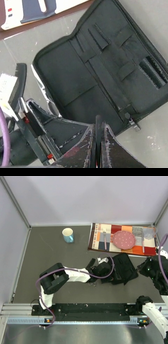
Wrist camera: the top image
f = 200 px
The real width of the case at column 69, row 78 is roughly 21.7 cm.
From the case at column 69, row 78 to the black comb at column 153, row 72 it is 16.7 cm.
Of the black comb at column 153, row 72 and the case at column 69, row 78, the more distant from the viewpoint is the case.
